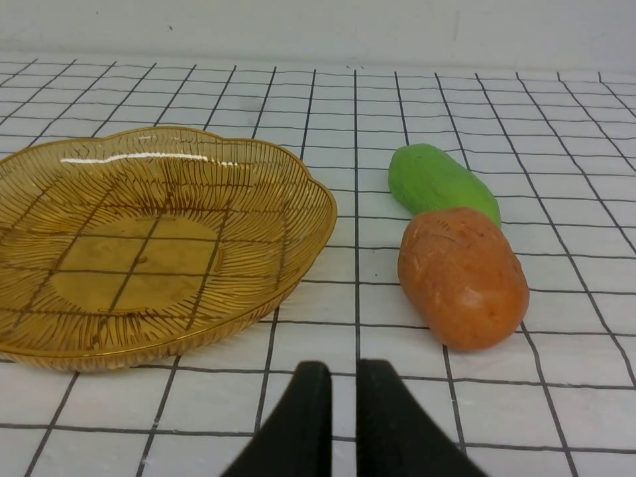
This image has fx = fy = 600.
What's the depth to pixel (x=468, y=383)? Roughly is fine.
31 cm.
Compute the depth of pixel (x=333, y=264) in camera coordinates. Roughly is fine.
40 cm.
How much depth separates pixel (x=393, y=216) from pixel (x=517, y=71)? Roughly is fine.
30 cm.
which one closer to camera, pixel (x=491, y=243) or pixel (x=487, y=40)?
Pixel (x=491, y=243).
